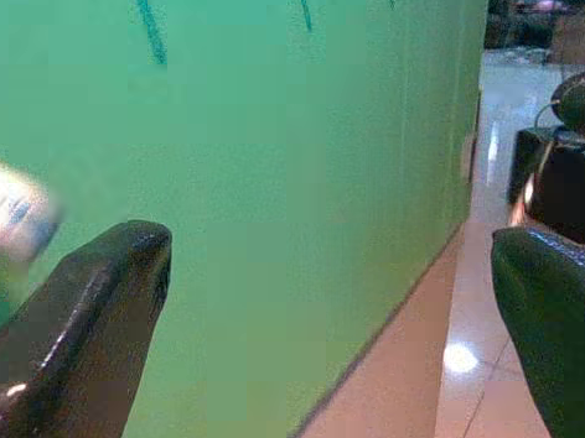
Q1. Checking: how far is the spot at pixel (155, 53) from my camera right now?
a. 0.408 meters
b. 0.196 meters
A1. a

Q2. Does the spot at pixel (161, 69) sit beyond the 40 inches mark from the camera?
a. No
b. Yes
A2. a

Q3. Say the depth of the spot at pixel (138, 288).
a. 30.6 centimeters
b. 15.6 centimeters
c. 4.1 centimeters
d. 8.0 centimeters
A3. d

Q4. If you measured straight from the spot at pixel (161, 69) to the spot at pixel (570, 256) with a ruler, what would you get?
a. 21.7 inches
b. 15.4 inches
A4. b

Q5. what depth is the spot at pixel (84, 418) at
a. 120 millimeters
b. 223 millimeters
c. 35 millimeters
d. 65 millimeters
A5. d

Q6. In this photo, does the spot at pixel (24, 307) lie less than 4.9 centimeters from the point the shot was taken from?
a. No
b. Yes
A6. a

